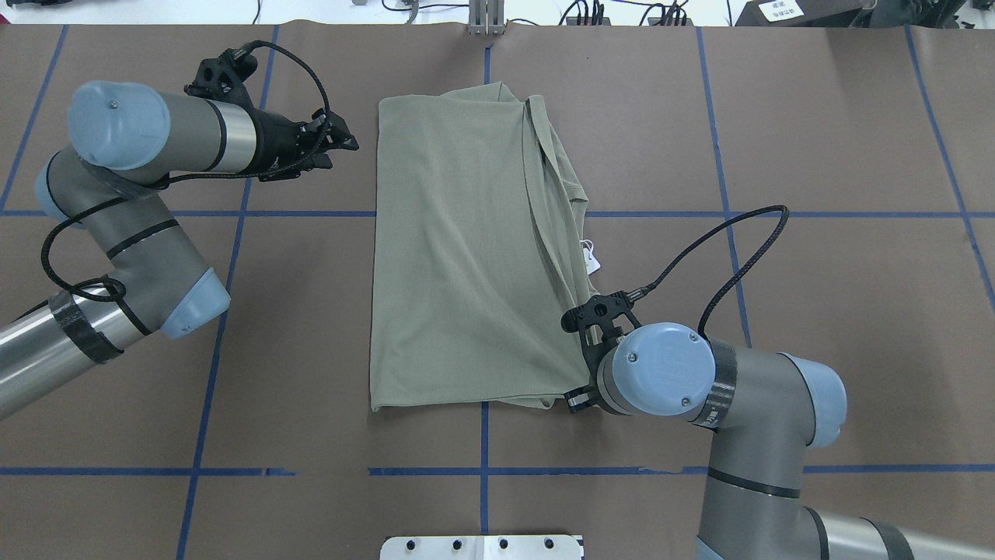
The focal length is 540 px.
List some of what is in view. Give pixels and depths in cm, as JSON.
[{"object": "olive green long-sleeve shirt", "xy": [480, 208], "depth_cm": 88.9}, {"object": "aluminium frame post", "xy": [485, 17], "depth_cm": 99.2}, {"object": "white shirt neck tag", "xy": [592, 264], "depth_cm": 86.2}]
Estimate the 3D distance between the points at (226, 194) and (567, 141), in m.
0.581
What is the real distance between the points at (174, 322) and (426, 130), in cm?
51.3
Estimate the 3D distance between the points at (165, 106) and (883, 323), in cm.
98.4
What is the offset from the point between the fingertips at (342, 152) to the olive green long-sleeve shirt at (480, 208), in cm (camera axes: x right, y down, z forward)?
19.3, 6.3, 11.6
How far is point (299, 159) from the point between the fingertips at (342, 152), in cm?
12.9
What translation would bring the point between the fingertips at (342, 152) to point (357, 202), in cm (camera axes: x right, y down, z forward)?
-1.1, 5.3, 12.8
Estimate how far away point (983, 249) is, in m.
0.890
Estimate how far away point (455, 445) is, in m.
0.767
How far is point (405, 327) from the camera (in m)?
0.818
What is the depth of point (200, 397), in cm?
79.1
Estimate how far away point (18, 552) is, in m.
0.708
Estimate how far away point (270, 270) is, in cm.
85.9
